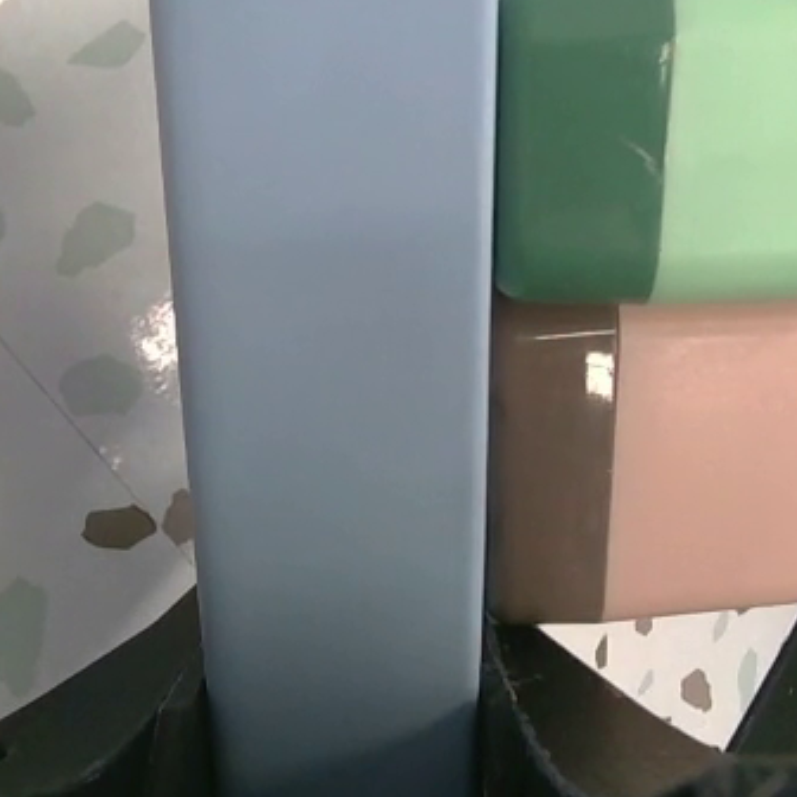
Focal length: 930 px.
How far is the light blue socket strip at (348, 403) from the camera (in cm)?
7.7
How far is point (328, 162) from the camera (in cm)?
7.1
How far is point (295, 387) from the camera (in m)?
0.076
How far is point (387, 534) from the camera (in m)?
0.081
